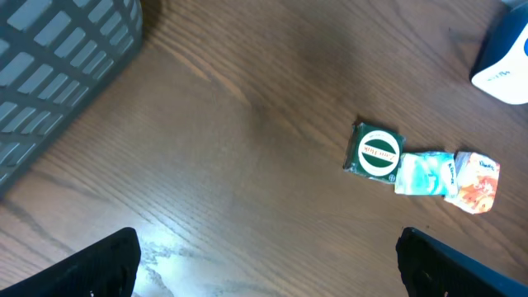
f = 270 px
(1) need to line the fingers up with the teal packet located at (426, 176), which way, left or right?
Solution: right
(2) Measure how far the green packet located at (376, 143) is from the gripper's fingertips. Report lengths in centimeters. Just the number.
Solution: 27.5
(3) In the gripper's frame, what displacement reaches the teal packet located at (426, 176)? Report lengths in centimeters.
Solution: right: 20.0, down: 10.5, forward: 21.4
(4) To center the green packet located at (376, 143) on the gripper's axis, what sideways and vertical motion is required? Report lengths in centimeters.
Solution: right: 13.7, down: 6.8
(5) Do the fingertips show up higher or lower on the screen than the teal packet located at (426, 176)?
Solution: lower
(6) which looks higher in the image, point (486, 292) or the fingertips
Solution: the fingertips
